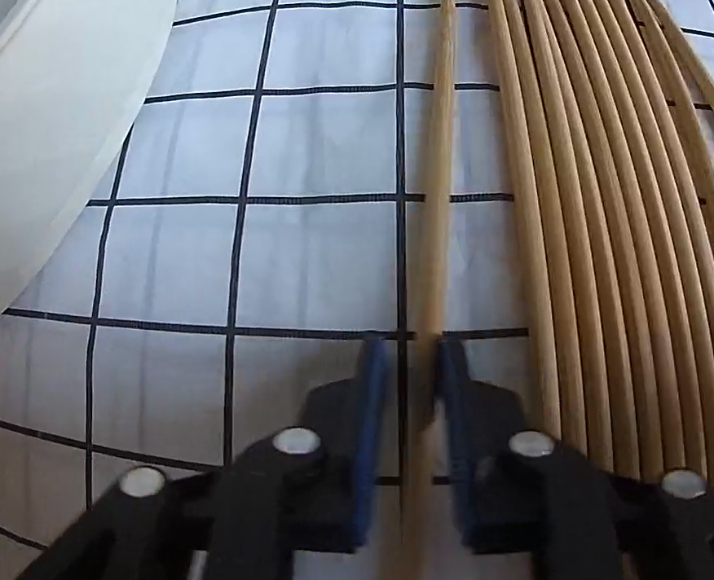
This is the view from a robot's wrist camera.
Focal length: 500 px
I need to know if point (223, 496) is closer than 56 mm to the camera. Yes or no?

No

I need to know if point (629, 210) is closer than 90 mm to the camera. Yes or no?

No

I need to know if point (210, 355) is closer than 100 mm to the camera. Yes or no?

No

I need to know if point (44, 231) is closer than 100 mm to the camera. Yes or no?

No

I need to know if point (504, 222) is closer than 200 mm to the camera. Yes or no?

Yes

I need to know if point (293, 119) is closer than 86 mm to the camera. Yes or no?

No

